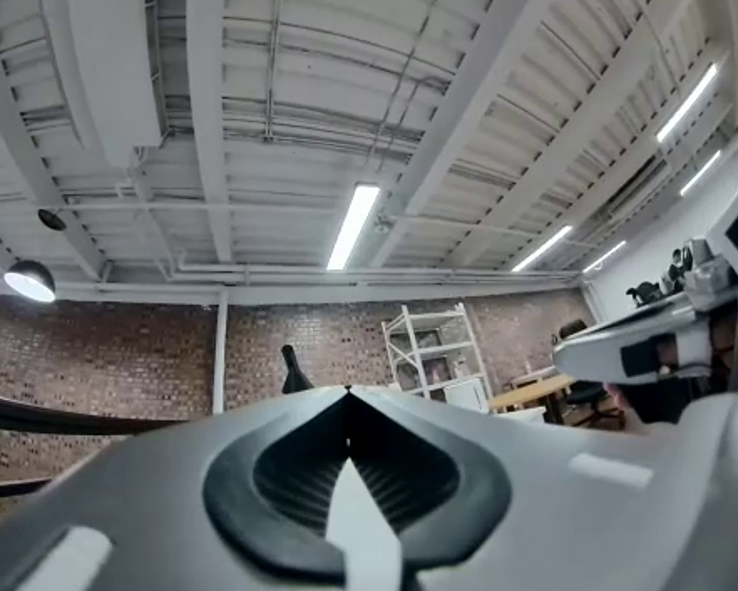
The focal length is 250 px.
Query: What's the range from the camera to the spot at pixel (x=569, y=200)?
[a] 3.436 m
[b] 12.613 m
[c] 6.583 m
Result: [a]
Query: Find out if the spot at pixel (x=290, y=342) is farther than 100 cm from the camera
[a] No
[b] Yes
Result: [b]
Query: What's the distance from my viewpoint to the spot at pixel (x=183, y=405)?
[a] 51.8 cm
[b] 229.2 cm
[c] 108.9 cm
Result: [b]
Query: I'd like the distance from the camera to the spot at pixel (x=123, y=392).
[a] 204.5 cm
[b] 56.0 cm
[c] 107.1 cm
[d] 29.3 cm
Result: [a]
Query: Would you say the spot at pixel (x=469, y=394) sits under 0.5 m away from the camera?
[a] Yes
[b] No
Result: [b]
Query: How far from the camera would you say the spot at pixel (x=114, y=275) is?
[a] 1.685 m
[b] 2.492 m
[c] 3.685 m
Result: [b]
